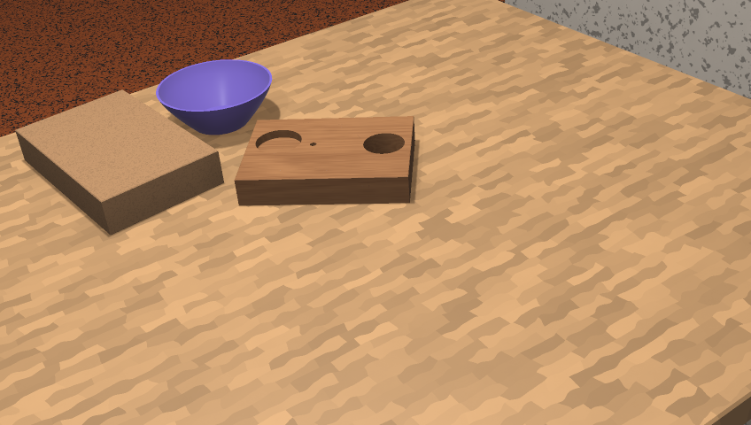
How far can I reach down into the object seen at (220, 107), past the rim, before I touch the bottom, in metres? 0.041
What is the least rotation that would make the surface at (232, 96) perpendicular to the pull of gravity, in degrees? 50
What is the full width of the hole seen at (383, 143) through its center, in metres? 0.040
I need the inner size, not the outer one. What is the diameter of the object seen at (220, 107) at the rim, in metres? 0.118
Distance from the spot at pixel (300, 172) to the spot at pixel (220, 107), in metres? 0.219
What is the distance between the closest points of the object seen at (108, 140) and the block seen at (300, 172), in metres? 0.022
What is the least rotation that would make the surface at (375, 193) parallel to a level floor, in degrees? 90
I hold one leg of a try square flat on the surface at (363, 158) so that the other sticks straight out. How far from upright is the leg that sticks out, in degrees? 0
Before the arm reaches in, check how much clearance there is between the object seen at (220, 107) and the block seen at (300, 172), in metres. 0.019
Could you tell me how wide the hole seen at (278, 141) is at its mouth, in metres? 0.045
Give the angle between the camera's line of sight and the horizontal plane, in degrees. 34
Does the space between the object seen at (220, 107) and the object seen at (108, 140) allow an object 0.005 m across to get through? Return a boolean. true
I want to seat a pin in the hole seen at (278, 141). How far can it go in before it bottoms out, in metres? 0.009
